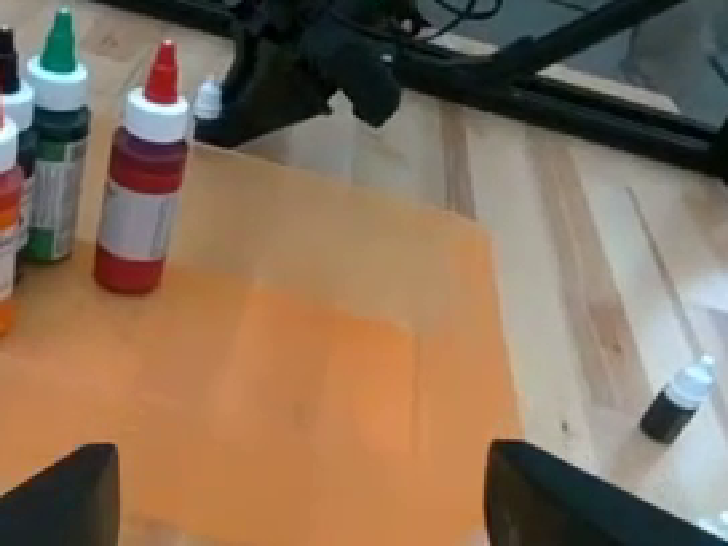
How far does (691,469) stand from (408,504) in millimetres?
208

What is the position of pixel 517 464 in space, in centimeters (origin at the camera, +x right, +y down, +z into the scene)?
(1.7, 2.2, 9.9)

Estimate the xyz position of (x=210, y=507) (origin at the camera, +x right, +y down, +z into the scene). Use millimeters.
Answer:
(-55, 84, 302)

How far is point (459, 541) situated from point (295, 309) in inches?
6.97

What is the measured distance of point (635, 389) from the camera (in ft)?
1.600

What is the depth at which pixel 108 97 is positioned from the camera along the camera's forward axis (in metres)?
0.588

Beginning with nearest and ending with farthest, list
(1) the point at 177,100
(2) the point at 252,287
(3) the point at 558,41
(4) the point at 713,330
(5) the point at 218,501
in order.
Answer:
(5) the point at 218,501, (1) the point at 177,100, (2) the point at 252,287, (4) the point at 713,330, (3) the point at 558,41

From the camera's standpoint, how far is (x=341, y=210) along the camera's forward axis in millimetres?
433

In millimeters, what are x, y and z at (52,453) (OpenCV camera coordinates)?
(-109, 63, 288)

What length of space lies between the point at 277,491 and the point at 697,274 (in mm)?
429

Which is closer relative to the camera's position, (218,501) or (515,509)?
(515,509)

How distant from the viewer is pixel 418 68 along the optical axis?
76.5 centimetres

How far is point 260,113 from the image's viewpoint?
53.9cm

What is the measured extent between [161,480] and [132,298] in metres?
0.138

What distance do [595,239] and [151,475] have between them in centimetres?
41.8

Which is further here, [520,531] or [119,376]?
[119,376]

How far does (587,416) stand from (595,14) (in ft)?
1.270

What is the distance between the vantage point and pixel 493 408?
0.333 meters

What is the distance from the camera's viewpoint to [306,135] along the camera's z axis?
24.82 inches

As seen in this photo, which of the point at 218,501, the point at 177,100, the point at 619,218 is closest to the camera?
the point at 218,501

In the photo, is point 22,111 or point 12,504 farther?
point 22,111

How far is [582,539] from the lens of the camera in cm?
8.3

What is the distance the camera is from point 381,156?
0.638 m
